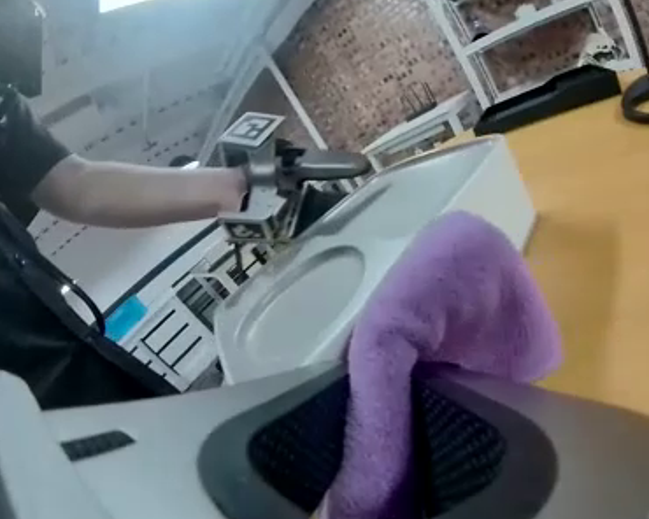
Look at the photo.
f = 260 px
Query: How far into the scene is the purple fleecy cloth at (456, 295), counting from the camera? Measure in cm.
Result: 9.6 centimetres
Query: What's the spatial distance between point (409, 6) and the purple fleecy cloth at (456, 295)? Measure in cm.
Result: 274.7 centimetres
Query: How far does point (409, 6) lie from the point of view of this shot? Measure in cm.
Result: 161.2 centimetres
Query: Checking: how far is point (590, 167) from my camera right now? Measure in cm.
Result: 18.4 centimetres
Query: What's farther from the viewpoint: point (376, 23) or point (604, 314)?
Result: Point (376, 23)
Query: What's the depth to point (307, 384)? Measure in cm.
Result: 8.8 centimetres
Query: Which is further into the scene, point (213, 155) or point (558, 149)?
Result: Point (213, 155)
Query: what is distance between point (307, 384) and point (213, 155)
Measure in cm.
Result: 634.4 centimetres
